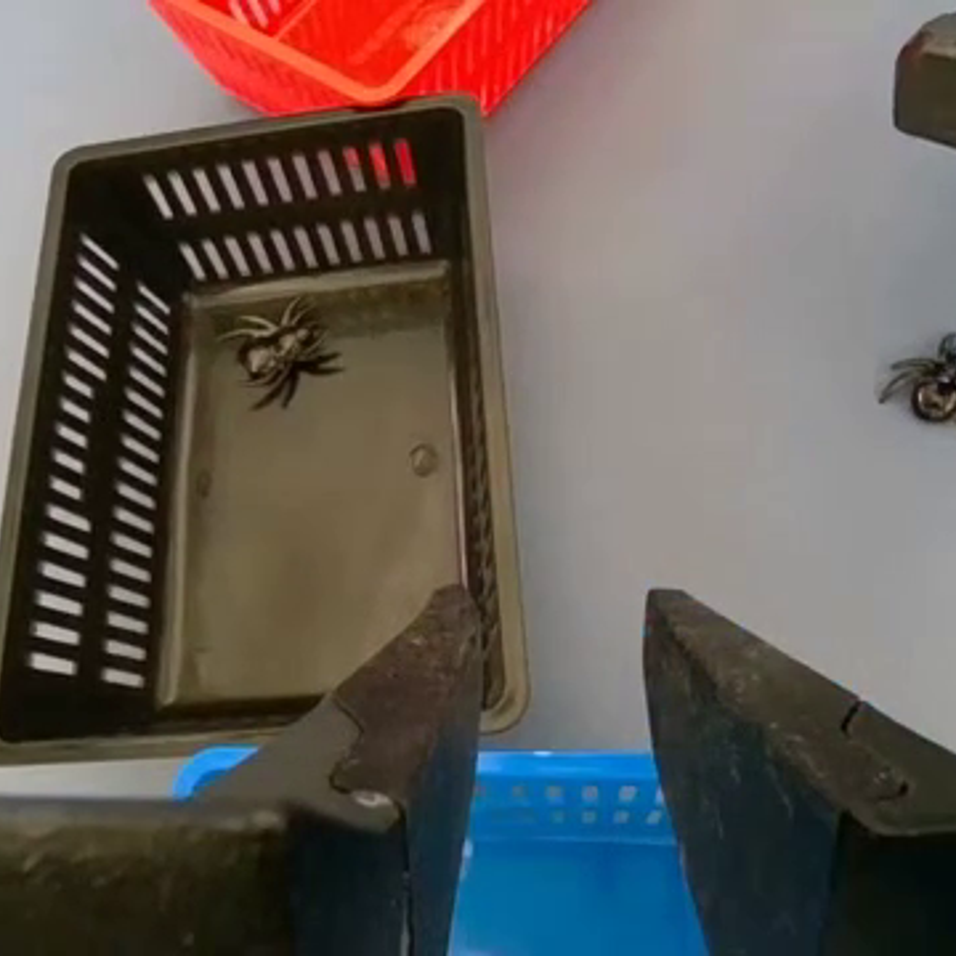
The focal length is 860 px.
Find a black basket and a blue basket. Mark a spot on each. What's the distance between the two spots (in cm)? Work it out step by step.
Black basket: pixel (269, 216), depth ≈ 24.2 cm
Blue basket: pixel (569, 875), depth ≈ 19.9 cm
Difference in the image plane ≈ 18.4 cm
Depth difference = 24.2 − 19.9 = 4.3 cm
Straight-line distance = √(difference in the image plane² + depth difference²) = √(18.4² + 4.3²) = 18.9 cm
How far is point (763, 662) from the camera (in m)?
0.081
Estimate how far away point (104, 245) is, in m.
0.232
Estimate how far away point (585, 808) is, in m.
0.175
